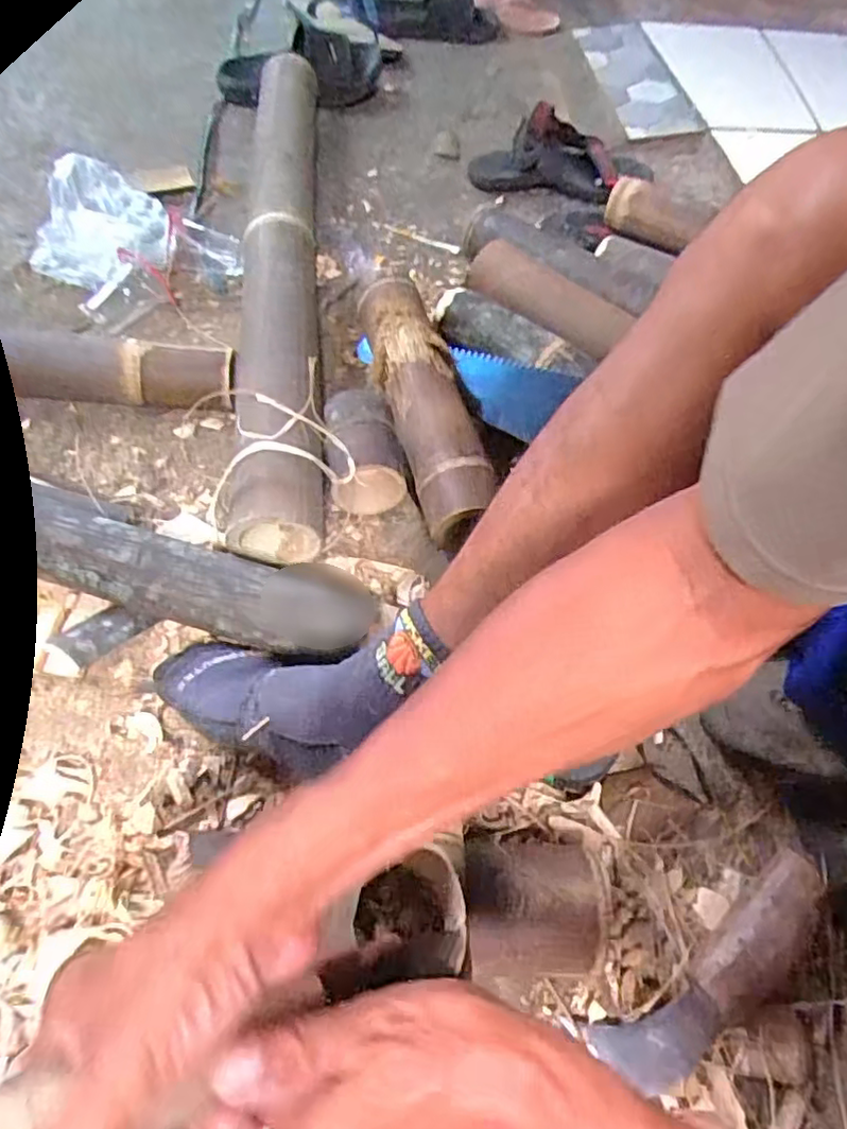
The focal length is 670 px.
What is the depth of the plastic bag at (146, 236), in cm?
79.4
